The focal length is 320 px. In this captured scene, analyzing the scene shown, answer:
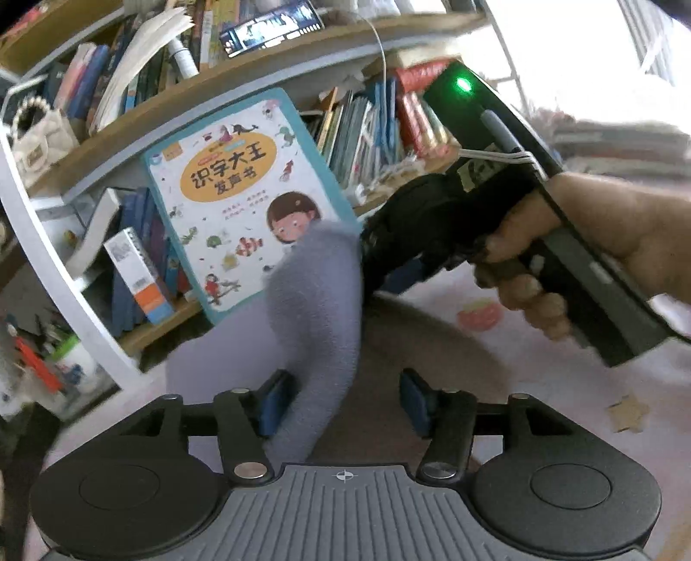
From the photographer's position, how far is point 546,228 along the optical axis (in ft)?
0.40

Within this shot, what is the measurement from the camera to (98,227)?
34.6cm

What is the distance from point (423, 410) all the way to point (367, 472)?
0.04 metres

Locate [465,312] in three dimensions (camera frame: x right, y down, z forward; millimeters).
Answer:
(94, 11, 242)

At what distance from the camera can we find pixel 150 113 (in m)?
0.32

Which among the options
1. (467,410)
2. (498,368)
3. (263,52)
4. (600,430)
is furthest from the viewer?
(263,52)

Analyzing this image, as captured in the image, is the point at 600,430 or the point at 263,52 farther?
the point at 263,52

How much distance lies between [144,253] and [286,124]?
10.94 inches

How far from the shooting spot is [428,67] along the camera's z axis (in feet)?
1.70

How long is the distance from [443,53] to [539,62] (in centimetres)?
21.8

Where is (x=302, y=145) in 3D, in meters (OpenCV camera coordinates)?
(-0.061, -0.214, 0.414)

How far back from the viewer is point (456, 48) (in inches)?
20.65

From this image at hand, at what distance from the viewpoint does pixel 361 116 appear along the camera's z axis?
1.637ft

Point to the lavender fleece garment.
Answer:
(315,311)

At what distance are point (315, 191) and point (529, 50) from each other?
586 millimetres

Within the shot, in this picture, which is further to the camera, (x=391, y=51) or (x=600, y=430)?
(x=391, y=51)

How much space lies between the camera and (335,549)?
38 mm

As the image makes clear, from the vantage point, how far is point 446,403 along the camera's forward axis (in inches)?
3.64
